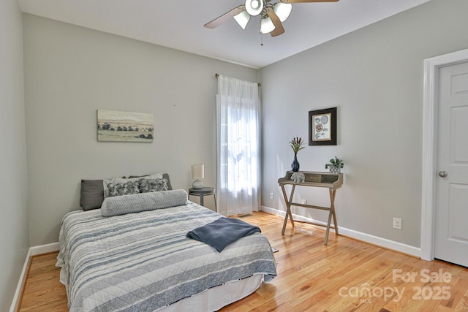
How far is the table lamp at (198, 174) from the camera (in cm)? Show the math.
Endpoints: (197, 163), (197, 188)
Real span ≈ 38.3 cm
Span in pixels = 188 - 163 = 25 px
Focal length ≈ 240 px
Distance = focal length · real span / span in pixels = 240 · 38.3 / 25 = 367.7 cm
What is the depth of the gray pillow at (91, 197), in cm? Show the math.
Endpoints: (91, 179), (91, 209)
Real span ≈ 37.1 cm
Span in pixels = 209 - 179 = 30 px
Distance = focal length · real span / span in pixels = 240 · 37.1 / 30 = 296.8 cm
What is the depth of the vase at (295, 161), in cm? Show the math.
Endpoints: (295, 154), (295, 172)
Real span ≈ 26.9 cm
Span in pixels = 172 - 154 = 18 px
Distance = focal length · real span / span in pixels = 240 · 26.9 / 18 = 358.7 cm
